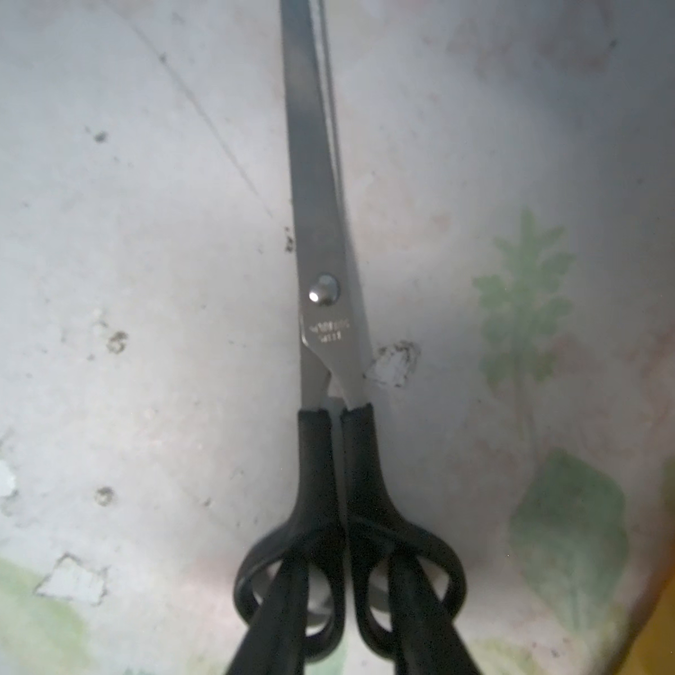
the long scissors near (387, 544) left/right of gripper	right
